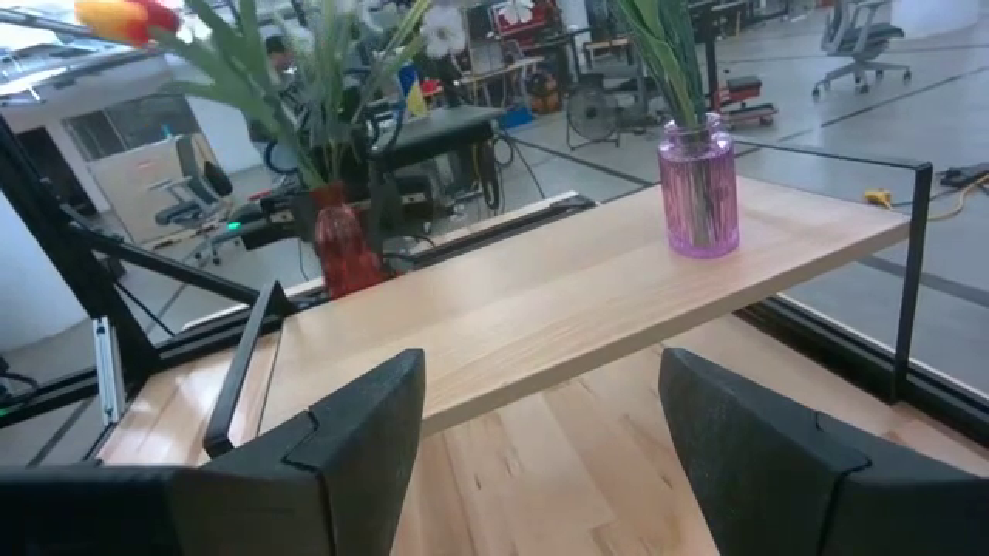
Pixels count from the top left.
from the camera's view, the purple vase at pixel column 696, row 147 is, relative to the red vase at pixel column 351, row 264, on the right.
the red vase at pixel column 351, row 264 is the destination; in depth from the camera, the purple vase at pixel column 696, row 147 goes farther
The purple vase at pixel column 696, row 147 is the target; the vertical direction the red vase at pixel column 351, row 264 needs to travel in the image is up.
